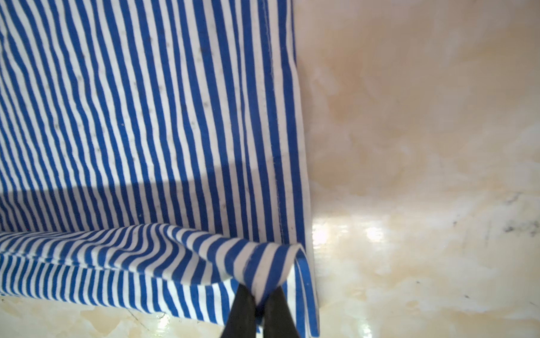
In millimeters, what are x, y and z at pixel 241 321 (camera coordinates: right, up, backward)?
(-9, -44, -64)

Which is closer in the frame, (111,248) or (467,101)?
(467,101)

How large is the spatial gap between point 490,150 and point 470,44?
4.5cm

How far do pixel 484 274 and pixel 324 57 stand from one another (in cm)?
13.3

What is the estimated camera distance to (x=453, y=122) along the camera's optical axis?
0.096 metres

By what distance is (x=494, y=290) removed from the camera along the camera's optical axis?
11.5 centimetres

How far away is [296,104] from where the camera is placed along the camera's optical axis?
0.331ft

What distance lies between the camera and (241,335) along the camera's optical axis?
0.195 ft

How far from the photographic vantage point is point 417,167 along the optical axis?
0.339 feet

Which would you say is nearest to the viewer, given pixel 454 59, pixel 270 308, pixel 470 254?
pixel 270 308

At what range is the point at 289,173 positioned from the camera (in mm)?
111

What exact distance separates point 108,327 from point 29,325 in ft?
0.330

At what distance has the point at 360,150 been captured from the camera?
10.5 cm

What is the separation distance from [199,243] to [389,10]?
0.142 metres

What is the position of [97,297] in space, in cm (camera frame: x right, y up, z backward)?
(-13.6, -9.5, -15.4)

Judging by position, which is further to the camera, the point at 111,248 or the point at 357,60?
the point at 111,248

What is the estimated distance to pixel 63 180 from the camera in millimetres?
137

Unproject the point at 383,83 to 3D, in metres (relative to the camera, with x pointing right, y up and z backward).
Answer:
(0.053, 0.038, -0.095)

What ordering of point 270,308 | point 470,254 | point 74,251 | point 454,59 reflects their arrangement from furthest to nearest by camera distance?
point 74,251 → point 470,254 → point 454,59 → point 270,308

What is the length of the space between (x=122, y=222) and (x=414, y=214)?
0.597ft

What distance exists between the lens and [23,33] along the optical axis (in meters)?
0.113

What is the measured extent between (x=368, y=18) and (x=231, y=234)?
12.7cm
